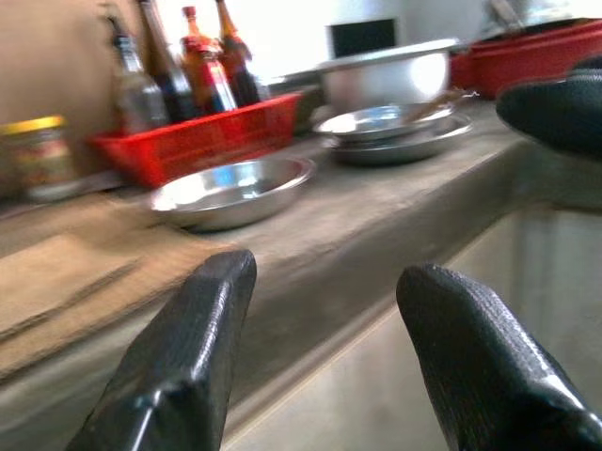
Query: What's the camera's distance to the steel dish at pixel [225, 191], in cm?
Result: That's 44.2 centimetres.
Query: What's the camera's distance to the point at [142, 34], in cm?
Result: That's 55.1 centimetres.
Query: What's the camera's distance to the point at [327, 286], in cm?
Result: That's 28.4 centimetres.
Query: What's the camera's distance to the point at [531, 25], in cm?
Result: That's 65.2 centimetres.
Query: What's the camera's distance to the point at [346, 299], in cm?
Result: That's 30.1 centimetres.
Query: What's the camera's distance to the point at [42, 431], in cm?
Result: That's 18.1 centimetres.
